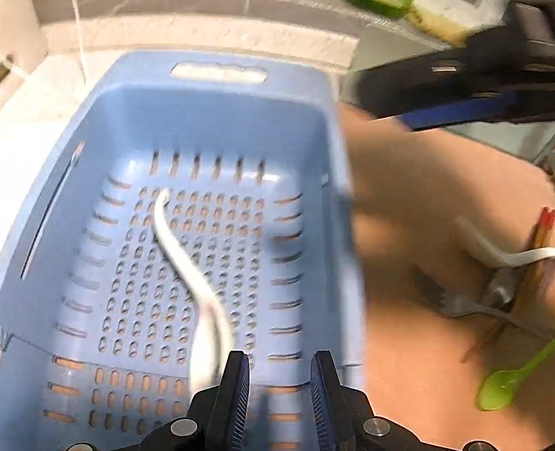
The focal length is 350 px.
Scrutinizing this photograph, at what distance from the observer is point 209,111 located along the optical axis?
0.805ft

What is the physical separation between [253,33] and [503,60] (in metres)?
0.41

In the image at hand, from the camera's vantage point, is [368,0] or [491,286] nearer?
[491,286]

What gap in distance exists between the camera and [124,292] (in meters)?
0.21

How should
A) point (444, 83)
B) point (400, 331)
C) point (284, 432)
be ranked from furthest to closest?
point (400, 331), point (284, 432), point (444, 83)

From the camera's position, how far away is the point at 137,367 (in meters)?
0.18

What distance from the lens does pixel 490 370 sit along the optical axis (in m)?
0.20

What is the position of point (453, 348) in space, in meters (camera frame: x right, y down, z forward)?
(0.125, 0.083, 0.209)

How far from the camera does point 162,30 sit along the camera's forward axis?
0.40 meters

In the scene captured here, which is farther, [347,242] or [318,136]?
[318,136]

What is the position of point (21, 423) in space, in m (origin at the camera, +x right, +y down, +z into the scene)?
(-0.137, 0.098, 0.122)

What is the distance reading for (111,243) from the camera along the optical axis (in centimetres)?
22.7

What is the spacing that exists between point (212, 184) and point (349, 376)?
188 millimetres

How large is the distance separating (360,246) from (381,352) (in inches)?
3.09

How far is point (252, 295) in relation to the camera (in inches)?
8.86

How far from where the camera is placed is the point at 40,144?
280 mm

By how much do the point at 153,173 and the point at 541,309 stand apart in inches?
14.30
